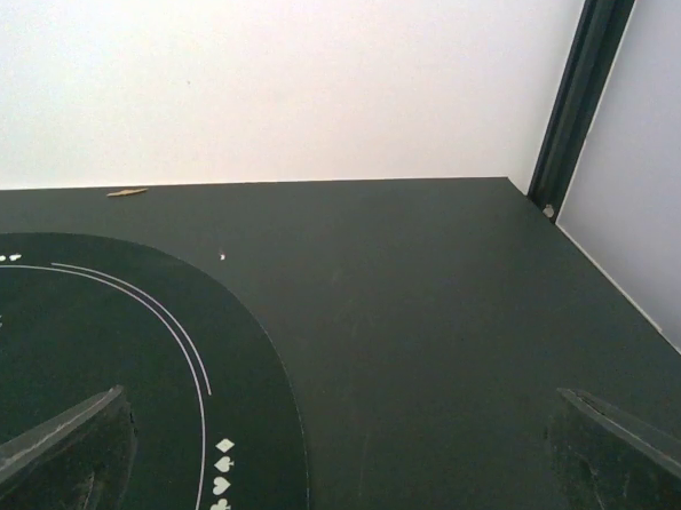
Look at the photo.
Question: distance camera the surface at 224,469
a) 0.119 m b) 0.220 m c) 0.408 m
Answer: b

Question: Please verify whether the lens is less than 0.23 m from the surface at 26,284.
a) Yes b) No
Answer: b

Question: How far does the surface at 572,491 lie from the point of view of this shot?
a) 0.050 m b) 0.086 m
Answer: b

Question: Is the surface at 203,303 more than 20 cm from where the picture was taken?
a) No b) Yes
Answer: b

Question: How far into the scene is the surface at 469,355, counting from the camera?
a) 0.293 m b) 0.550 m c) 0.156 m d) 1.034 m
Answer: a

